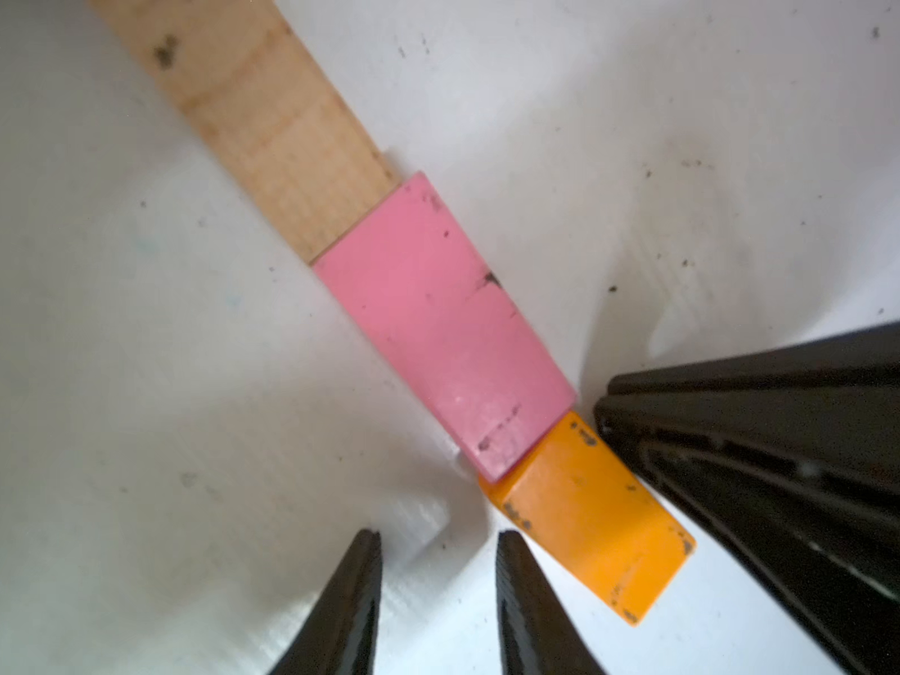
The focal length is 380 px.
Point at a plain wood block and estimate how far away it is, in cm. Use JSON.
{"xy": [265, 122], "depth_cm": 6.8}
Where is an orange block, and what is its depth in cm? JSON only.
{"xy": [586, 520], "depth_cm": 9.3}
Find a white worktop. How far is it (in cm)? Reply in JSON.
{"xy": [78, 351], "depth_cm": 7.2}
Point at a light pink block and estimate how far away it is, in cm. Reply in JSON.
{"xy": [440, 328], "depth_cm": 7.9}
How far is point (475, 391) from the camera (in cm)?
8.2
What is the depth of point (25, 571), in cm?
7.5
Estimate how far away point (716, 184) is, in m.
0.10
